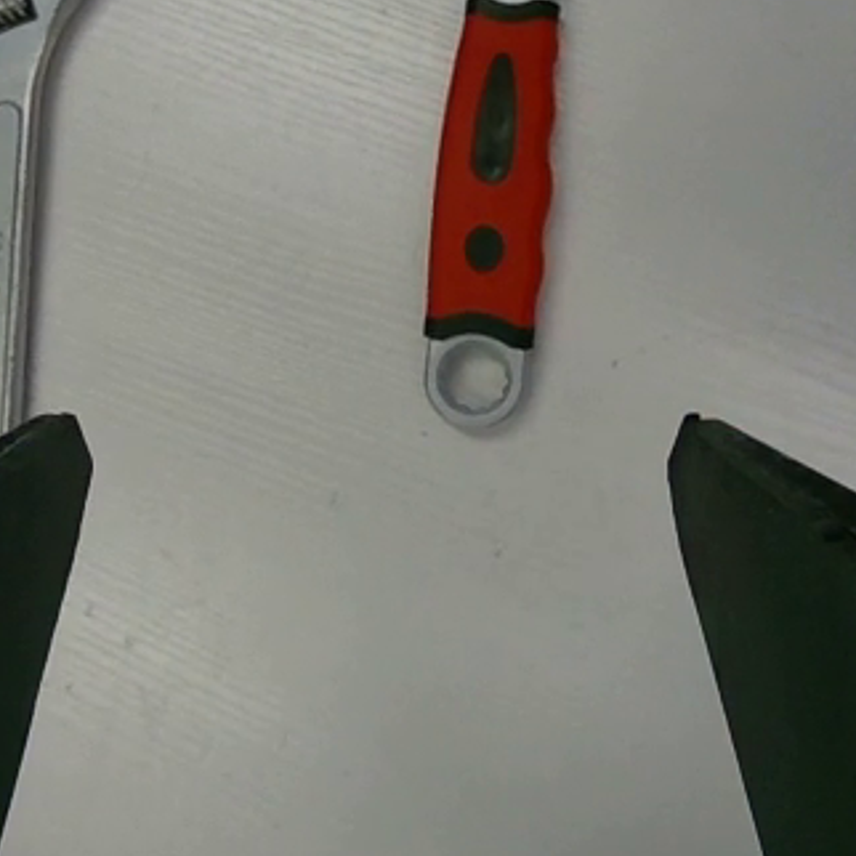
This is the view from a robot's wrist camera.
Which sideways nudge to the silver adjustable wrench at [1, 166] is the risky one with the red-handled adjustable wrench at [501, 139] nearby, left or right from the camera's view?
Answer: Right.
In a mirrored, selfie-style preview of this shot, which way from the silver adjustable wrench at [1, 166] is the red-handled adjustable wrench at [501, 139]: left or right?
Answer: Left.
